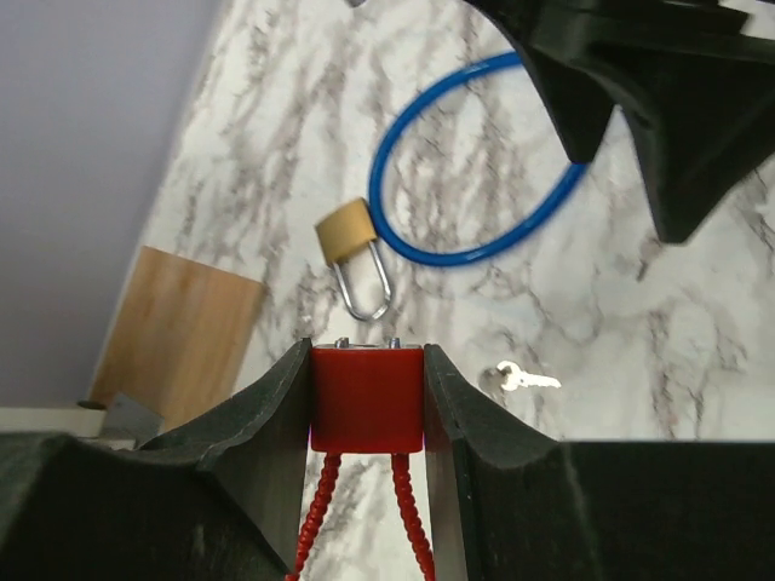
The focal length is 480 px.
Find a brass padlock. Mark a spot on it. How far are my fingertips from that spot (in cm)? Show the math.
Where the fingertips would meet: at (370, 356), depth ≈ 14.9 cm
Brass padlock: at (345, 230), depth ≈ 43.5 cm
Ahead = object depth - fingertip depth = 43.5 - 14.9 = 28.6 cm
Right of the fingertips ≈ -3.5 cm
Down from the fingertips ≈ -7.9 cm
Distance = sqrt(ahead^2 + right^2 + down^2) = sqrt(28.6^2 + (-3.5)^2 + (-7.9)^2) = 29.9 cm
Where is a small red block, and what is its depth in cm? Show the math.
Location: (367, 412)
Edges: (367, 347), (367, 452)
Apparent size = 452 - 347 = 105 px
True size ≈ 3.0 cm
Depth = focal length * true size / apparent size = 480 * 3.0 / 105 = 13.7 cm
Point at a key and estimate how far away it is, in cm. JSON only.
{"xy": [515, 378], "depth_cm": 34.7}
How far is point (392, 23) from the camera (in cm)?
48.5
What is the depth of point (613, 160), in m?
0.347
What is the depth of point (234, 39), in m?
0.620
